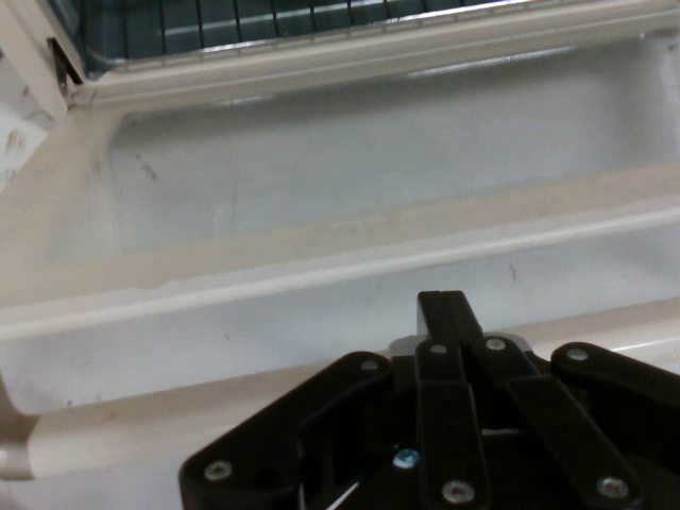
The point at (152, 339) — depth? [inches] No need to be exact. 15 in, roughly.
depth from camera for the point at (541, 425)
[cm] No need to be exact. Approximately 11 cm.
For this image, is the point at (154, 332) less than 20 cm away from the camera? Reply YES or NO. NO
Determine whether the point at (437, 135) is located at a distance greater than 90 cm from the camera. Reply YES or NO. NO
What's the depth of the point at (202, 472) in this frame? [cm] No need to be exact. I'd estimate 11 cm.
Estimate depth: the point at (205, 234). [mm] Looks like 391 mm.
